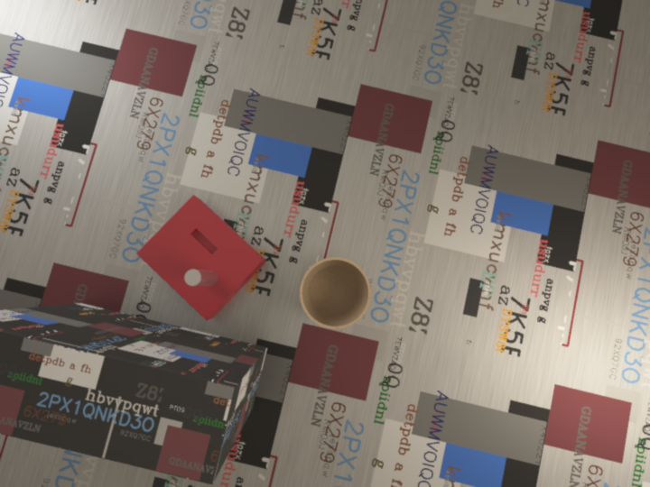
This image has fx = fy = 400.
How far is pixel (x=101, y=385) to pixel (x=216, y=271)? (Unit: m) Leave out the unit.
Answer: 0.111
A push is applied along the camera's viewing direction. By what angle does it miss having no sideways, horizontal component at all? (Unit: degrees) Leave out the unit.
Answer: 6
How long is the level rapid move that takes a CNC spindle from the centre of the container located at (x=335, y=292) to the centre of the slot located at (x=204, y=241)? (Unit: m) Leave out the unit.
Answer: 0.100
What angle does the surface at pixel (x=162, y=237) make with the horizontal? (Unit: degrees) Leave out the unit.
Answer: 0
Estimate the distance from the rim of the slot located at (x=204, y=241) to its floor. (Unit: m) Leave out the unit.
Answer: 0.005
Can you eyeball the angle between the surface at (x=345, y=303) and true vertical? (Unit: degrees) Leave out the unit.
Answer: 90
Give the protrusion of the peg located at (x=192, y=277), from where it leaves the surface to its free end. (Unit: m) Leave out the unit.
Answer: 0.040
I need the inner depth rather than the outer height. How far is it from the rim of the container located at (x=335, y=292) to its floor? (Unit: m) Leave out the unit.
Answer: 0.037
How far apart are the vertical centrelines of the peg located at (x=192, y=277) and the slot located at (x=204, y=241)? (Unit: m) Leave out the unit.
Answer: 0.027
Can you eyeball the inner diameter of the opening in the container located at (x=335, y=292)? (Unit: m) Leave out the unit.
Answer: 0.044
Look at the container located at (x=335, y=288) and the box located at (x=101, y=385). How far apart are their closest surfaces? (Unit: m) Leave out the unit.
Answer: 0.041
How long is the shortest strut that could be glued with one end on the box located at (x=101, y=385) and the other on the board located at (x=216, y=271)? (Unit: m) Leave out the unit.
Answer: 0.012
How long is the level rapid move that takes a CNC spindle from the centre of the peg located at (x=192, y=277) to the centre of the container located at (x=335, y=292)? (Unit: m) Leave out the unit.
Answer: 0.088
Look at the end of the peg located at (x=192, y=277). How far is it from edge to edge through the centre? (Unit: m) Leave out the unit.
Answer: 0.010
